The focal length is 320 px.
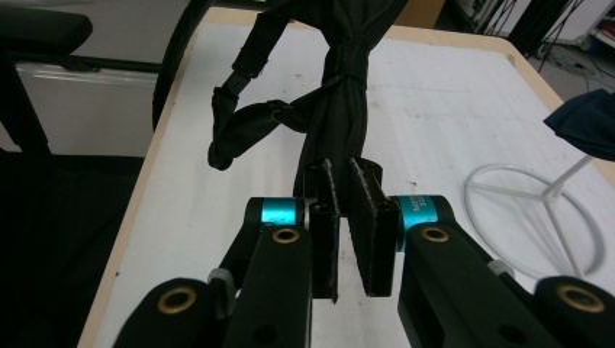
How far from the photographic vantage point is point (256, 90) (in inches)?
15.33

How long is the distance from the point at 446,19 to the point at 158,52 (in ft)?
6.313

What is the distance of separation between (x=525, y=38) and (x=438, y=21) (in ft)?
3.830

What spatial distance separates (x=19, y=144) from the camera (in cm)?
55.0

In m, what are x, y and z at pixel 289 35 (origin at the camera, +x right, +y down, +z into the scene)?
(-0.028, -0.213, 0.487)

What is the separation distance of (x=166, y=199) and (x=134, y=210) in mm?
27

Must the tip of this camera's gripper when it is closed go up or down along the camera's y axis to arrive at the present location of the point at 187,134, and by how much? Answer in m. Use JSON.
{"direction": "up", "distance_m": 0.048}

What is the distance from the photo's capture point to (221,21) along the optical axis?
19.36 inches

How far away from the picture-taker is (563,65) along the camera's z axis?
2030 mm

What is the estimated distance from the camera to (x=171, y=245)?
0.252m

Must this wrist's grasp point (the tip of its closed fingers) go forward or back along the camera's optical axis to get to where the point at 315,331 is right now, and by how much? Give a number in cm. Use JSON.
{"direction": "forward", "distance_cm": 11.1}

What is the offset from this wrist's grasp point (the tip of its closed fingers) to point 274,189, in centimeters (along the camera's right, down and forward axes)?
(-4.0, 0.8, 18.6)

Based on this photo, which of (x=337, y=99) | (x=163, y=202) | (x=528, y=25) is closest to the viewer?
(x=337, y=99)

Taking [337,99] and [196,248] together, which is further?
[196,248]

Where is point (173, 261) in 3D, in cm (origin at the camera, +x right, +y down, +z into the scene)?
(-10.4, 6.9, 24.4)

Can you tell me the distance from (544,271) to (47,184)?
0.576m

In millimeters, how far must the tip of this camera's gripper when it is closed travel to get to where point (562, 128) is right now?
177

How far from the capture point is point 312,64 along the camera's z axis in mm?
443

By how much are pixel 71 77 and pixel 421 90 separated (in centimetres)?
147.9

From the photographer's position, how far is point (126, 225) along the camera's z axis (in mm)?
259

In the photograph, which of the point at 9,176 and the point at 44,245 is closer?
the point at 44,245

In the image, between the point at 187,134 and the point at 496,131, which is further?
the point at 496,131

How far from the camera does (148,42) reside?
152.2 cm

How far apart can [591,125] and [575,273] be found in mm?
156

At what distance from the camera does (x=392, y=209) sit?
0.257 ft

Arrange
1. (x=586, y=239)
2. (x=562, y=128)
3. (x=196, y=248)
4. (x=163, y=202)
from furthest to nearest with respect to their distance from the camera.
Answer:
(x=586, y=239) → (x=163, y=202) → (x=196, y=248) → (x=562, y=128)

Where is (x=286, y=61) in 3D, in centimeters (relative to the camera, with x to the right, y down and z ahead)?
(-3.0, -15.6, 43.9)
